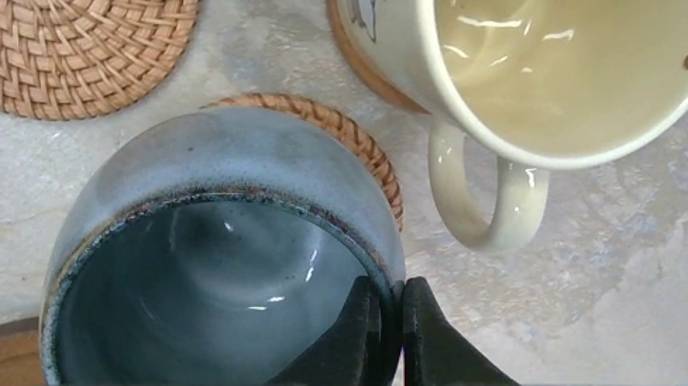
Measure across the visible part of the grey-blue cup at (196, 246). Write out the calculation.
Real span ~ 7.9 cm
Opposite edges: (55, 246), (401, 246)
Apparent span = 401 - 55 = 346 px
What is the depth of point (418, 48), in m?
0.114
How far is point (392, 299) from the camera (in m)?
0.126
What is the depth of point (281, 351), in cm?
18.6
